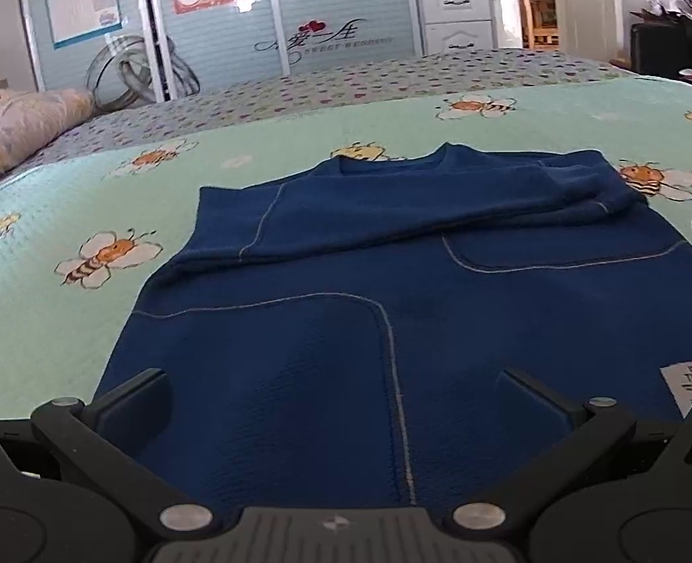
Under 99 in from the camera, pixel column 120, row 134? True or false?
True.

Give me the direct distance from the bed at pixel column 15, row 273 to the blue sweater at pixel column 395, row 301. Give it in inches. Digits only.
17.3

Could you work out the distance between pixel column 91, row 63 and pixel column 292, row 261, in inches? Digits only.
97.9

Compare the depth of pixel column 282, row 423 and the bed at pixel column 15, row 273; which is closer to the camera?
pixel column 282, row 423

